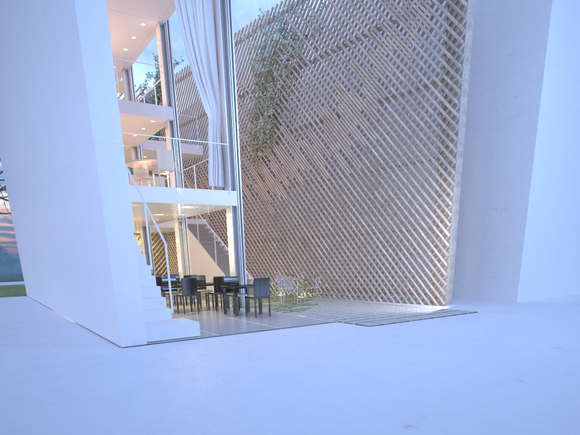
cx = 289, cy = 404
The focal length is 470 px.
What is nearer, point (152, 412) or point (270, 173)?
point (152, 412)

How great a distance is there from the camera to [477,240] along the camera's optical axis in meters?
6.28

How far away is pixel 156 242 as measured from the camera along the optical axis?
1152 cm

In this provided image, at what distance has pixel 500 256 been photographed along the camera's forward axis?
604 cm

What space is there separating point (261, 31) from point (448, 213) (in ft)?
15.1

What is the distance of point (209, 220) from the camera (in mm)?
9328

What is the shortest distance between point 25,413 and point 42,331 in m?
2.85

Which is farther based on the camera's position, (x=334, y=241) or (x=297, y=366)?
(x=334, y=241)

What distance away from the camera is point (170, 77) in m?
6.62

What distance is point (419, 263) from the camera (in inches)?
230

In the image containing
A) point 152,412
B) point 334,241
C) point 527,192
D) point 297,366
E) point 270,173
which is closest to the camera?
point 152,412

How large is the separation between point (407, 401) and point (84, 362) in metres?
2.12

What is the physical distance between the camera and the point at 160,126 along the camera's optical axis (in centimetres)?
705

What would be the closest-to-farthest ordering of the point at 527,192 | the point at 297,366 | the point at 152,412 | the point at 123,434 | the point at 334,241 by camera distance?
the point at 123,434, the point at 152,412, the point at 297,366, the point at 527,192, the point at 334,241

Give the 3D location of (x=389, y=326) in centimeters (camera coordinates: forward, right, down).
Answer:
(422, 90, -71)

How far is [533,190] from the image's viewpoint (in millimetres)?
5614

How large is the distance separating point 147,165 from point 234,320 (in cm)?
247

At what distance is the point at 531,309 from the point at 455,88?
2534 millimetres

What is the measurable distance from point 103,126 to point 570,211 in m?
5.84

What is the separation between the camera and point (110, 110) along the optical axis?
10.2ft

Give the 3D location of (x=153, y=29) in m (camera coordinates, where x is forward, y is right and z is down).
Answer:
(6.60, -1.94, -5.31)

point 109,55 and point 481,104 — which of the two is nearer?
point 109,55

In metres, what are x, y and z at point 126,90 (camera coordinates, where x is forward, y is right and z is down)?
(7.97, -2.79, -5.38)
